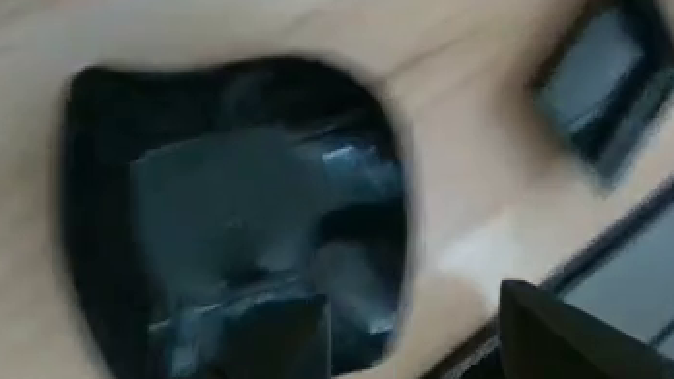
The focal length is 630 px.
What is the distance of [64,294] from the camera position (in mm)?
144

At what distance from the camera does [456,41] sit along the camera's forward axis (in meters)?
0.181

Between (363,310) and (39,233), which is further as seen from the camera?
(363,310)

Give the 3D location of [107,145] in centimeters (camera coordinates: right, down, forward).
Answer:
(-4.5, -0.8, 12.3)

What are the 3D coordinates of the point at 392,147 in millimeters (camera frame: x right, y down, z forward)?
(13, -10, 150)

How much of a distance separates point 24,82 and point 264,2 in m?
0.055

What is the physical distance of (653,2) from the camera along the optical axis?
0.686ft

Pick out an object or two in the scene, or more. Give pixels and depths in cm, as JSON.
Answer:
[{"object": "rounded plate", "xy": [243, 227], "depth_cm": 13.4}, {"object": "small square plate", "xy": [609, 70], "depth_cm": 20.9}]

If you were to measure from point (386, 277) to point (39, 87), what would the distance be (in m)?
0.090

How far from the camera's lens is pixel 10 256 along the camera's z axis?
0.134 meters

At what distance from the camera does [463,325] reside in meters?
0.226

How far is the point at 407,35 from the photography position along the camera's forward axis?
171 mm

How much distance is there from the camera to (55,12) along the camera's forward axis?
0.407 feet

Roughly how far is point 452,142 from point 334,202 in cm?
6.4

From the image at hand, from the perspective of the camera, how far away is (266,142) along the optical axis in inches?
5.24

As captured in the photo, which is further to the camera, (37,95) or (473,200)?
(473,200)

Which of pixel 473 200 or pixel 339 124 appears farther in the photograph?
pixel 473 200

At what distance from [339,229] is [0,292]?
7.5cm
